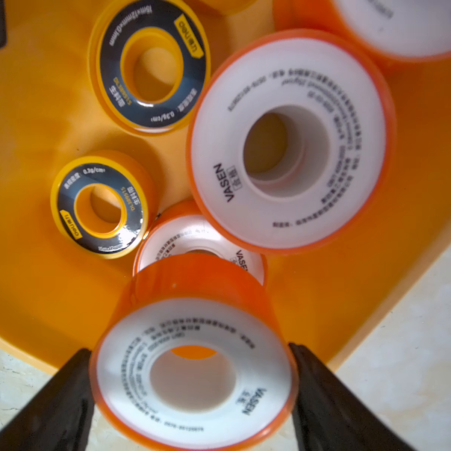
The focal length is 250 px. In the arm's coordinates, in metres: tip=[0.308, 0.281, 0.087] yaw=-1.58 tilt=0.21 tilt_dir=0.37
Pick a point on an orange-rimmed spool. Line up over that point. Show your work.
Orange-rimmed spool: at (218, 401)
Going straight down, the gripper lands at: (193, 363)
Error right in the image ≈ 0.009 m
Error up in the image ≈ -0.003 m
Image right, in the arm's axes = (cos(yaw), sin(yaw)) = (cos(-1.58), sin(-1.58)) = (-0.009, -1.000)
Image up, in the arm's axes = (-sin(yaw), cos(yaw)) = (1.000, -0.009)
Move = error right × image right + error up × image up = 0.009 × (-0.009, -1.000) + (-0.003) × (1.000, -0.009) = (-0.003, -0.009) m
Goal = tip + move = (0.308, 0.281) + (-0.003, -0.009) = (0.305, 0.272) m
Length of the move = √((-0.003)² + (-0.009)²) = 0.009 m
Already lined up (within 0.02 m)? 0.009 < 0.02, so yes
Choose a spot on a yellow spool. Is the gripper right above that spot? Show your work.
Yellow spool: at (105, 177)
Going straight down, the gripper lands at: (193, 363)
Error right in the image ≈ -0.051 m
Error up in the image ≈ 0.058 m
Image right, in the arm's axes = (cos(yaw), sin(yaw)) = (cos(-1.58), sin(-1.58)) = (-0.009, -1.000)
Image up, in the arm's axes = (-sin(yaw), cos(yaw)) = (1.000, -0.009)
Move = error right × image right + error up × image up = -0.051 × (-0.009, -1.000) + 0.058 × (1.000, -0.009) = (0.058, 0.050) m
Goal = tip + move = (0.308, 0.281) + (0.058, 0.050) = (0.366, 0.331) m
Length of the move = √(0.058² + 0.050²) = 0.077 m
Lined up (within 0.02 m)? 0.077 ≥ 0.02, so no
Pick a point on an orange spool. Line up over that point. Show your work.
Orange spool: at (406, 32)
Going straight down, the gripper lands at: (193, 363)
Error right in the image ≈ 0.066 m
Error up in the image ≈ 0.107 m
Image right, in the arm's axes = (cos(yaw), sin(yaw)) = (cos(-1.58), sin(-1.58)) = (-0.009, -1.000)
Image up, in the arm's axes = (-sin(yaw), cos(yaw)) = (1.000, -0.009)
Move = error right × image right + error up × image up = 0.066 × (-0.009, -1.000) + 0.107 × (1.000, -0.009) = (0.106, -0.067) m
Goal = tip + move = (0.308, 0.281) + (0.106, -0.067) = (0.414, 0.214) m
Length of the move = √(0.106² + (-0.067)²) = 0.125 m
Already lined up (within 0.02 m)? 0.125 ≥ 0.02, so no
